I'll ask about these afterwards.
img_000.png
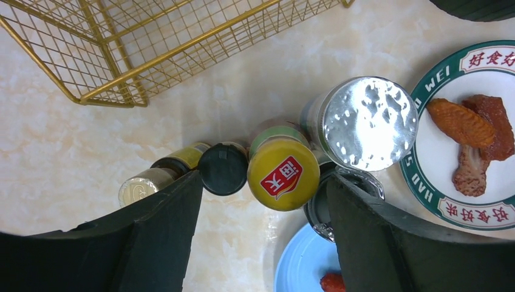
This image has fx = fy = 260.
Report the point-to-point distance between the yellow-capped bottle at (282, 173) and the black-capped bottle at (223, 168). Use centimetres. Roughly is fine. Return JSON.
{"estimate_cm": 9}
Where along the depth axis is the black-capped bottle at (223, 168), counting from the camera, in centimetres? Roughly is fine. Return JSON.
{"estimate_cm": 20}
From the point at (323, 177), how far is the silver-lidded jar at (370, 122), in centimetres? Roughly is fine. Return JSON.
{"estimate_cm": 6}
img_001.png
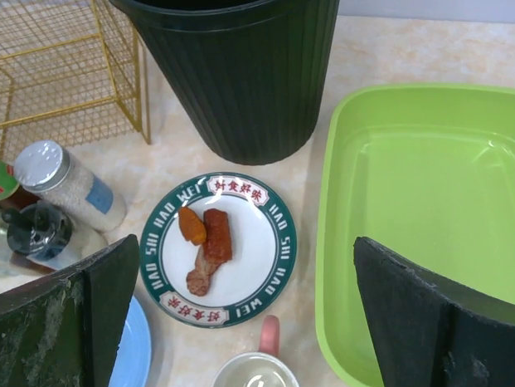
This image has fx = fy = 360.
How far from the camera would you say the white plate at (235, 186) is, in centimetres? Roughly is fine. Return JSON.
{"estimate_cm": 49}
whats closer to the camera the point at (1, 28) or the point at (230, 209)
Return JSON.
{"estimate": "point at (230, 209)"}
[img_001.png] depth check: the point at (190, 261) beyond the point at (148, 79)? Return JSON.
{"estimate": false}
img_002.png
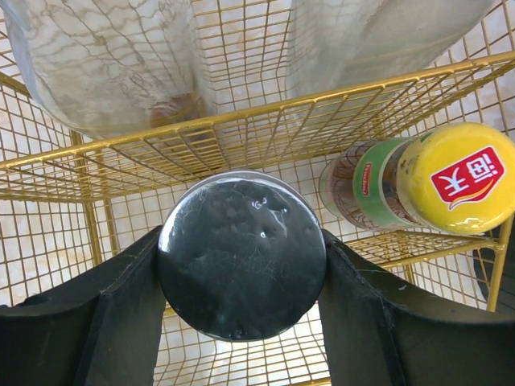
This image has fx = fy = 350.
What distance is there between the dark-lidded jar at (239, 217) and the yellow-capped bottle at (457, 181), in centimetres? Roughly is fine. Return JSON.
{"estimate_cm": 6}
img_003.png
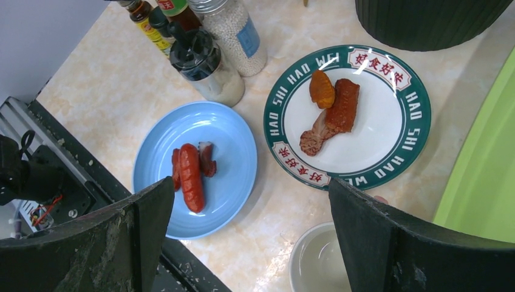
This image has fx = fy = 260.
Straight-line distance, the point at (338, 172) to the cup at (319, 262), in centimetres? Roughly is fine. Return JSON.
{"estimate_cm": 11}
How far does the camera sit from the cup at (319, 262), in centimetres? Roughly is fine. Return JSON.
{"estimate_cm": 26}
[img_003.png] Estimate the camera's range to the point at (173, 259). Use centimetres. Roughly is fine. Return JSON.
{"estimate_cm": 38}
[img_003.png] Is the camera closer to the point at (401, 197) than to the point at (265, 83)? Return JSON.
{"estimate": true}
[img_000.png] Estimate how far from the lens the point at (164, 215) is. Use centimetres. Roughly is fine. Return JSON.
{"estimate_cm": 10}
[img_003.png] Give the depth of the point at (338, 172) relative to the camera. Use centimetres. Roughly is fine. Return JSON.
{"estimate_cm": 32}
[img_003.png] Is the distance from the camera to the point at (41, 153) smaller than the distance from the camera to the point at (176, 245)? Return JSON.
{"estimate": false}
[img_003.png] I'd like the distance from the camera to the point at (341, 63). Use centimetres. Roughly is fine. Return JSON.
{"estimate_cm": 36}
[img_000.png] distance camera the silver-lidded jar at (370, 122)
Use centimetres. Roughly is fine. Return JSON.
{"estimate_cm": 15}
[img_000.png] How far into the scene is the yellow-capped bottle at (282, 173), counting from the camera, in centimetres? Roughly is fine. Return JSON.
{"estimate_cm": 12}
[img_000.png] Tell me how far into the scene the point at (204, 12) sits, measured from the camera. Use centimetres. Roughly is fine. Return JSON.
{"estimate_cm": 29}
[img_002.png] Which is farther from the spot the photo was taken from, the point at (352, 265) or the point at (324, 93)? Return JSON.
{"estimate": "point at (324, 93)"}
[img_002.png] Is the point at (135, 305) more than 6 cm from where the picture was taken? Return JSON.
{"estimate": true}
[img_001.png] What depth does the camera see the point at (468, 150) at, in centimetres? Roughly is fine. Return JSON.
{"estimate_cm": 48}
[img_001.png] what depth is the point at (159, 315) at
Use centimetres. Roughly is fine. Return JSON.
{"estimate_cm": 44}
